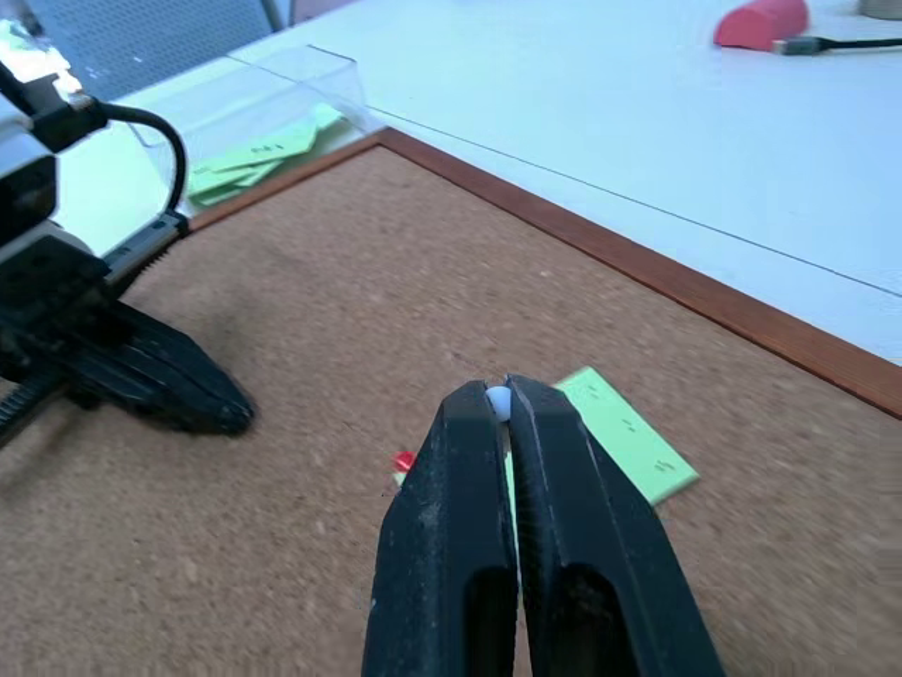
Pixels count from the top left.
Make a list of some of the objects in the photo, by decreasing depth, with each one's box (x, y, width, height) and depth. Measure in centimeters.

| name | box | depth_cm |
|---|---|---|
| green sticky note | [311, 103, 33, 28] | 40.2 |
| green sticky note | [204, 124, 113, 48] | 38.4 |
| green sticky note | [234, 161, 48, 27] | 36.9 |
| green sticky note | [186, 164, 68, 32] | 36.3 |
| black USB cable | [772, 35, 130, 20] | 36.3 |
| green sticky note | [190, 186, 54, 21] | 36.2 |
| cork board | [0, 147, 902, 529] | 24.8 |
| green sticky note | [557, 368, 142, 137] | 16.1 |

